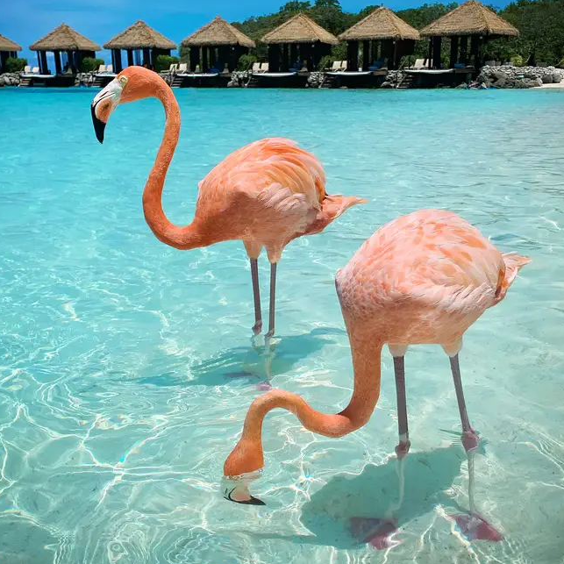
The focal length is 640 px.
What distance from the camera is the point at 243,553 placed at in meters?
2.63

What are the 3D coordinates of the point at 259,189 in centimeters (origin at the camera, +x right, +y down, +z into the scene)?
(-13, -53, 369)

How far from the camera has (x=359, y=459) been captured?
10.6ft

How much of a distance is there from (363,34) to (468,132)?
2386 centimetres

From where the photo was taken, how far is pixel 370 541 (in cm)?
269

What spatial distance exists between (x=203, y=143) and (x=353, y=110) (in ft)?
31.3

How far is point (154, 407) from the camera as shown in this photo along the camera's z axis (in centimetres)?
371

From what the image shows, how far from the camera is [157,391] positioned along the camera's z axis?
390cm

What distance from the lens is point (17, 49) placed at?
157 ft

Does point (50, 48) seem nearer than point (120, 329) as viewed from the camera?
No

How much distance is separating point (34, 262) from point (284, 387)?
3.47 metres

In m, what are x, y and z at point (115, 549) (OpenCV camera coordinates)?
(-0.69, 1.11, 2.66)

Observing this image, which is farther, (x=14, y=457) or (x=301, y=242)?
(x=301, y=242)

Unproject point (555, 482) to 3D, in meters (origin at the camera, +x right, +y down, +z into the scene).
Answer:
(1.26, 0.93, 3.01)

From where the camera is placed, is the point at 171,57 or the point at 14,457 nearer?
the point at 14,457

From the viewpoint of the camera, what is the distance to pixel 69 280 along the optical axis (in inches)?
228

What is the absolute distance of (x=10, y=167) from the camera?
38.8 feet

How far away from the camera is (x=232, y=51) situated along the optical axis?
146ft

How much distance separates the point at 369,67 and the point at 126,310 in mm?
37090

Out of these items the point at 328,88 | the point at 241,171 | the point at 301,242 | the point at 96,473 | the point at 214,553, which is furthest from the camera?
the point at 328,88

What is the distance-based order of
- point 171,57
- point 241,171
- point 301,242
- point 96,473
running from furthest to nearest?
1. point 171,57
2. point 301,242
3. point 241,171
4. point 96,473

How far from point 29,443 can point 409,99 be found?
86.7 feet

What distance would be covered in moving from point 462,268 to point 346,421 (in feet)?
2.64
